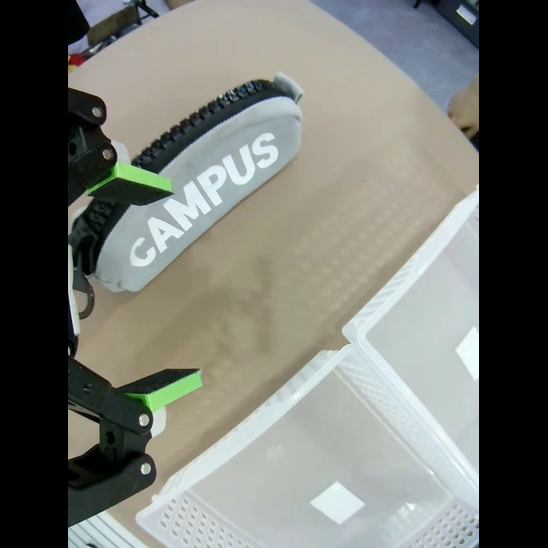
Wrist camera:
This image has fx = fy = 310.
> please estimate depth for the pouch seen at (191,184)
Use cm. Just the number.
22.1
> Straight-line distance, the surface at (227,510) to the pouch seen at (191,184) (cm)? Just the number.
29.6
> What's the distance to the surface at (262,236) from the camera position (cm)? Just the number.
27.0
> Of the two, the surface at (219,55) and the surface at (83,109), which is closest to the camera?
surface at (83,109)
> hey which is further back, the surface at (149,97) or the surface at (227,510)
surface at (149,97)
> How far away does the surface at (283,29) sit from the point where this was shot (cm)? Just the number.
30.0
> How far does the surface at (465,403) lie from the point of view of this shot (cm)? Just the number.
26.4
